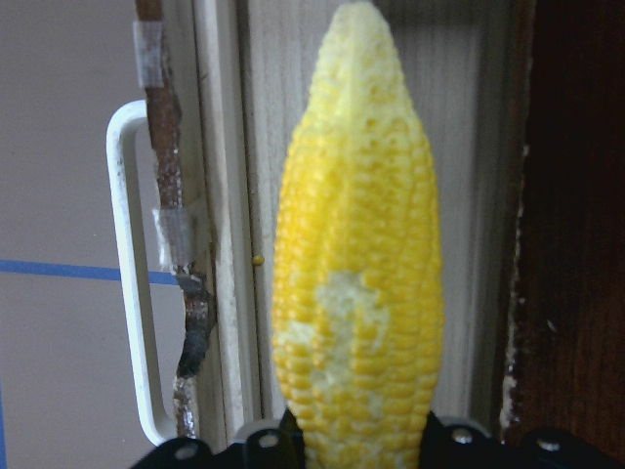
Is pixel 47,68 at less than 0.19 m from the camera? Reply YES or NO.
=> NO
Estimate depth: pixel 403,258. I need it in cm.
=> 11.1 cm
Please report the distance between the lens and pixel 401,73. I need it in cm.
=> 11.7 cm
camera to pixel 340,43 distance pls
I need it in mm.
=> 116 mm
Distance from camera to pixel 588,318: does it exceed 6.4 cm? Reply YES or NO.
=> YES
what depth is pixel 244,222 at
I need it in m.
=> 0.195 m
